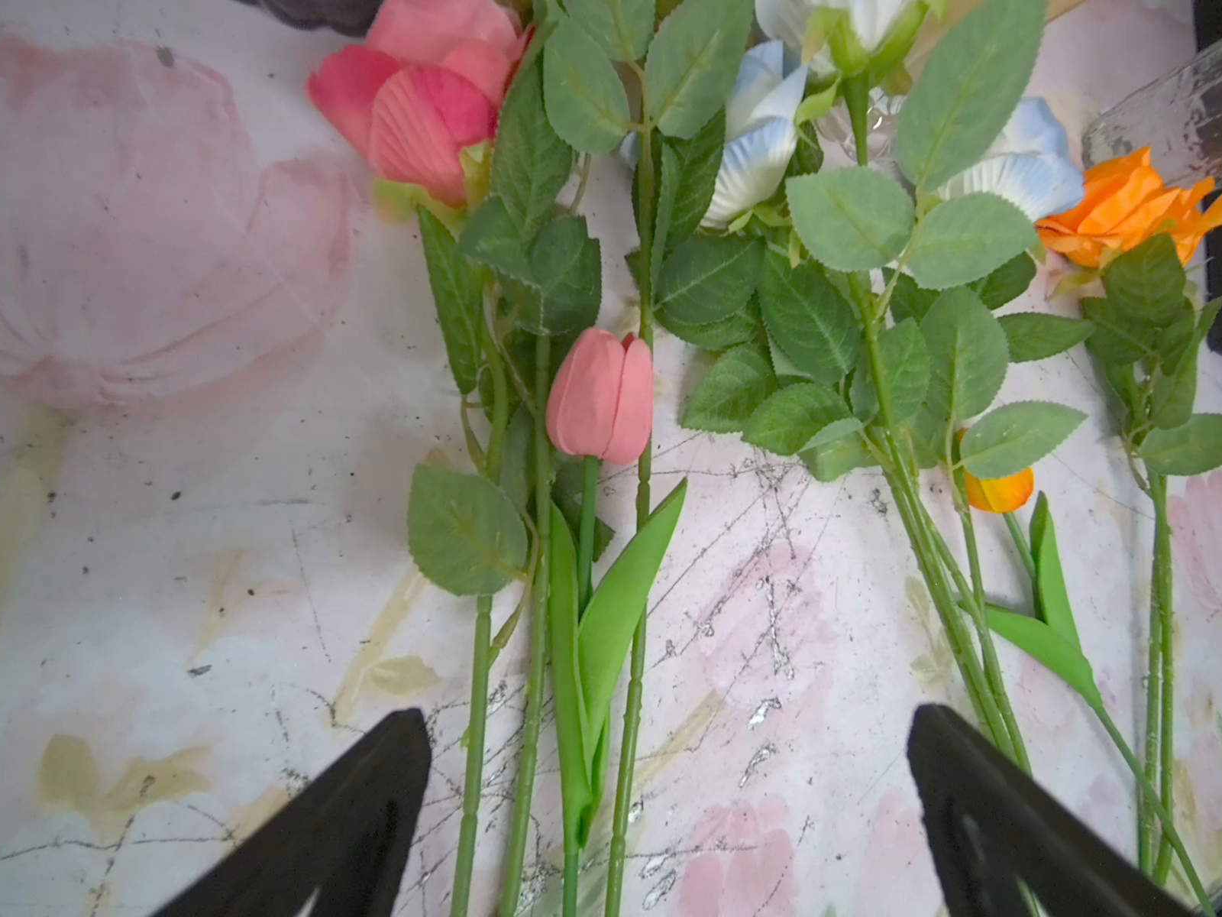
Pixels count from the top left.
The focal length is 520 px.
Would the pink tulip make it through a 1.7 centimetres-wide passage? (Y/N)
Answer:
N
